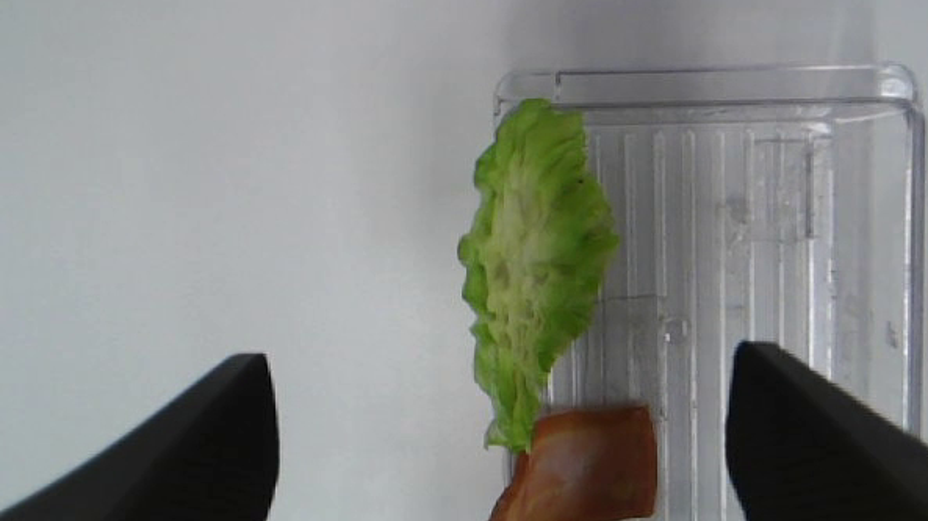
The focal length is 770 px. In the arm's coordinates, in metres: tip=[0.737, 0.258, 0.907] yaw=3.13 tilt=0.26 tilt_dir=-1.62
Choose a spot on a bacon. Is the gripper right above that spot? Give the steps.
Bacon: pixel (589, 468)
Spot straight below the gripper: (487, 281)
Gap right in the picture ≈ 0.041 m
Gap up in the picture ≈ -0.089 m
Picture right, in the arm's axes = (cos(yaw), sin(yaw)) = (cos(3.13), sin(3.13)) = (-1.000, 0.012)
Picture up, in the arm's axes = (-sin(yaw), cos(yaw)) = (-0.012, -1.000)
Move = gap right * picture right + gap up * picture up = 0.041 * (-1.000, 0.012) + (-0.089) * (-0.012, -1.000) = (-0.040, 0.089) m
Target = tip + move = (0.737, 0.258) + (-0.040, 0.089) = (0.697, 0.347) m
Distance to move = sqrt((-0.040)^2 + 0.089^2) = 0.098 m
Lined up (within 0.02 m)? 0.098 >= 0.02, so no
